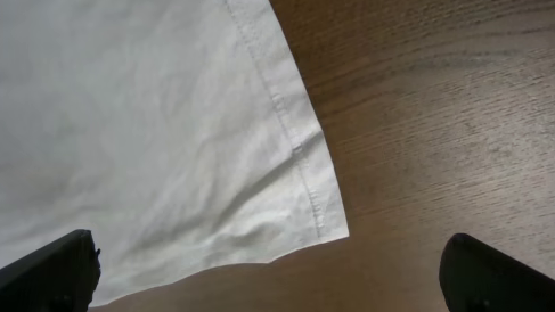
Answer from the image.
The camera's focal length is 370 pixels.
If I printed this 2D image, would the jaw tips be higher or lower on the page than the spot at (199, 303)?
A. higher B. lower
A. higher
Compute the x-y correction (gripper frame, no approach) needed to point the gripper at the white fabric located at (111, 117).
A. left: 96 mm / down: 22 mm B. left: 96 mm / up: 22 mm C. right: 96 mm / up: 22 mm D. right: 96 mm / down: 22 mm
A. left: 96 mm / down: 22 mm
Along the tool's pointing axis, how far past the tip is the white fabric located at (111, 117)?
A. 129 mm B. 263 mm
A. 129 mm
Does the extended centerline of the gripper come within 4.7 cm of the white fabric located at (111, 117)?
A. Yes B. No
B. No
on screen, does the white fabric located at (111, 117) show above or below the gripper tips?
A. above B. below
A. above
